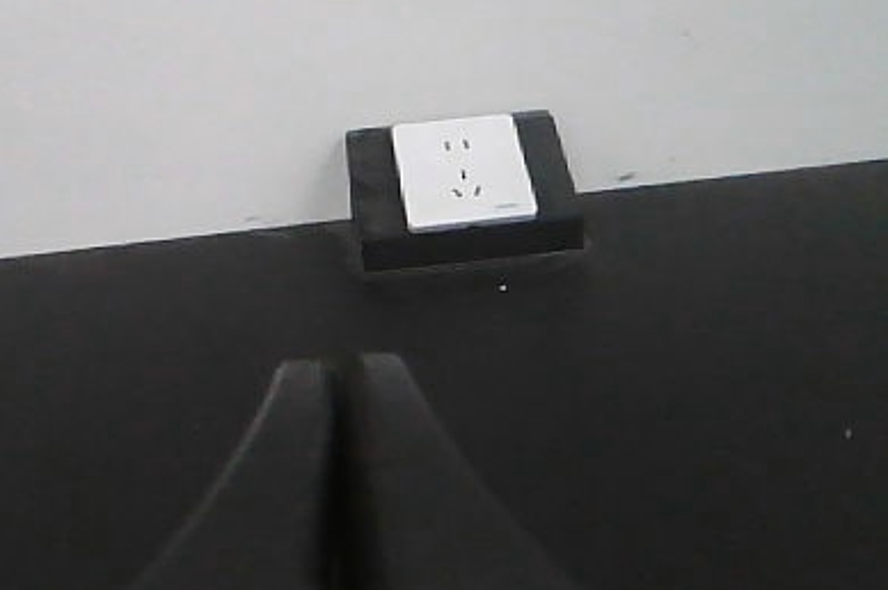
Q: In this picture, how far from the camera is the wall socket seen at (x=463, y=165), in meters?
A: 0.766 m
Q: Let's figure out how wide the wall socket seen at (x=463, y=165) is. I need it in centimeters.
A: 8.8 cm
